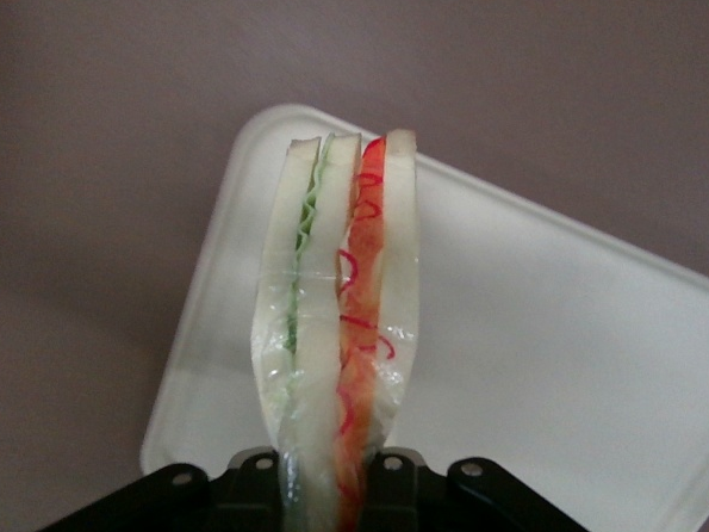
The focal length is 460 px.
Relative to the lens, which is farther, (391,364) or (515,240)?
(515,240)

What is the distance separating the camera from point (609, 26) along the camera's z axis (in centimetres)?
24.2

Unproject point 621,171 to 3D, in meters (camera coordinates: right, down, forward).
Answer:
(0.153, -0.054, 0.262)

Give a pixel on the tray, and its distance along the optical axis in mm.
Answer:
[542,333], 286 mm

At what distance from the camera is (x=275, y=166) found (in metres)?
0.259

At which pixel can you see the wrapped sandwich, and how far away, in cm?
[340, 274], 13.5 cm

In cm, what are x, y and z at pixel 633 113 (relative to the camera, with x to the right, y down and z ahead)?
(15.5, -8.4, 25.3)

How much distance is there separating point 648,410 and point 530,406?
0.081 m

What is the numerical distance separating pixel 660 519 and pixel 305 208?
1.181ft

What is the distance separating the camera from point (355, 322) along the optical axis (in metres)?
0.130

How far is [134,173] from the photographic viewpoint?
0.859ft

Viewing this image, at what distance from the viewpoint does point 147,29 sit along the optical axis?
9.57 inches

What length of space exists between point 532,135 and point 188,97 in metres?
0.189

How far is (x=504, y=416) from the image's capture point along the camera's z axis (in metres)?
0.301

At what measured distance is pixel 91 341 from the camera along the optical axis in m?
0.288

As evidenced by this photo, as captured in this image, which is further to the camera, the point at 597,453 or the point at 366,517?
the point at 597,453

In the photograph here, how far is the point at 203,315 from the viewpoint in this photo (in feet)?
0.928

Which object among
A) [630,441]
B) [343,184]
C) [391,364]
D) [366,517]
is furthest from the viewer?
[630,441]

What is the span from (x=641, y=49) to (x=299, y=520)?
0.913ft
